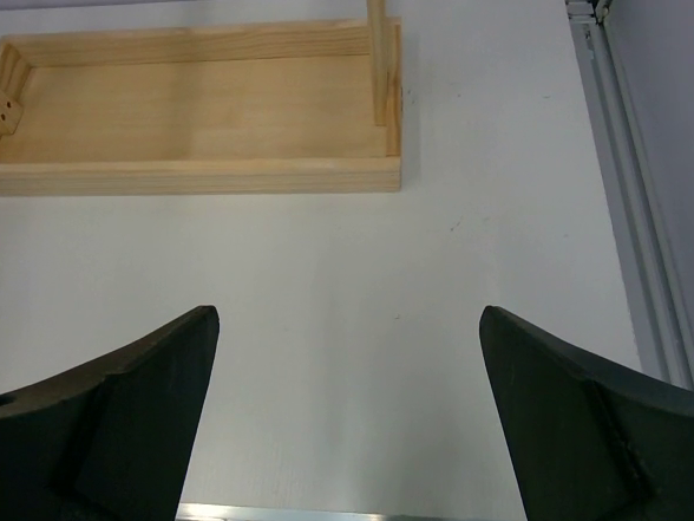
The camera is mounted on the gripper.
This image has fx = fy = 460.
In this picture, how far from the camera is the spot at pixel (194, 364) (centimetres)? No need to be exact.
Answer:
13
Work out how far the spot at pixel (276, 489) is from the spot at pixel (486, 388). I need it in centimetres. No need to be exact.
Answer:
23
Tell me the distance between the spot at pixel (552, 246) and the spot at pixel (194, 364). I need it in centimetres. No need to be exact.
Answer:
47
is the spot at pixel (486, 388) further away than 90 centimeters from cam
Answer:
no
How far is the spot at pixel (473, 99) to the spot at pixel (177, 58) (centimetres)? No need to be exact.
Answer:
42
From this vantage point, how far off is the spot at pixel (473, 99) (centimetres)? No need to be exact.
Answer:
60
